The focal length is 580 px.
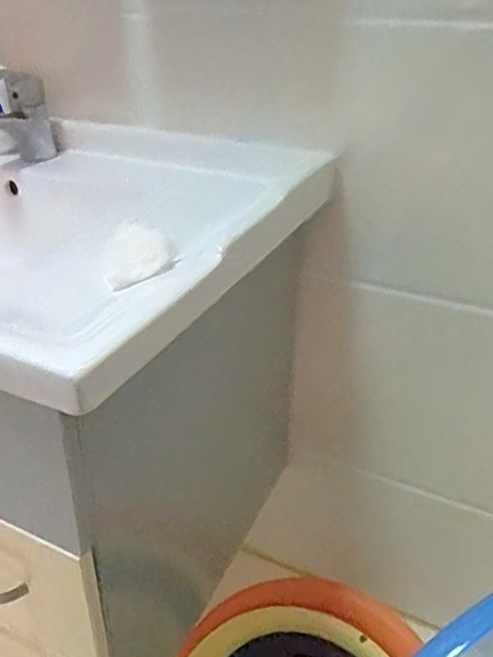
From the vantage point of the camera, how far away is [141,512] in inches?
33.02

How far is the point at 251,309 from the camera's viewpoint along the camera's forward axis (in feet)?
2.514

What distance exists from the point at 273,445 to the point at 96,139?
52.5cm

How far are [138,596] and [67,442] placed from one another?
0.288 m

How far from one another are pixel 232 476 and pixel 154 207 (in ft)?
1.384

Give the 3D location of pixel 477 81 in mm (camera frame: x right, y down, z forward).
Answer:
(283, -303, 706)

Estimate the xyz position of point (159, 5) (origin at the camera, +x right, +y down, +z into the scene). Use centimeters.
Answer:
(-12.0, -44.3, 76.8)

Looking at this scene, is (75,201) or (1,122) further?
(75,201)

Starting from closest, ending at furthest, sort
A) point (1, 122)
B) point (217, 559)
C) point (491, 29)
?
point (491, 29)
point (1, 122)
point (217, 559)

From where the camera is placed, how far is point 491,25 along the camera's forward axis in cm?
66.6

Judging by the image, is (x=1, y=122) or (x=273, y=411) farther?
(x=273, y=411)

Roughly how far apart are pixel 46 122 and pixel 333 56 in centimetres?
40.4

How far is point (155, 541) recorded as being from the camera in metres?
0.863

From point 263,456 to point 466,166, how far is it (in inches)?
19.63

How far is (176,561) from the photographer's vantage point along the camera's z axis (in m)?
0.885

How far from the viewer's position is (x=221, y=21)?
0.774m

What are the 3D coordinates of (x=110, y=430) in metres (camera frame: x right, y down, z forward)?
(-0.178, 0.133, 0.763)

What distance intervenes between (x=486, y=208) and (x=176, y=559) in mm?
669

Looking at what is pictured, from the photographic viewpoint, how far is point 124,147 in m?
0.846

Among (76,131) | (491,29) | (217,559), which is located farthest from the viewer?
(217,559)

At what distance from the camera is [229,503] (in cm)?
89.0

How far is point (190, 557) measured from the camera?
89.0cm

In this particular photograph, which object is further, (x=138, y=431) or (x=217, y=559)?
(x=217, y=559)
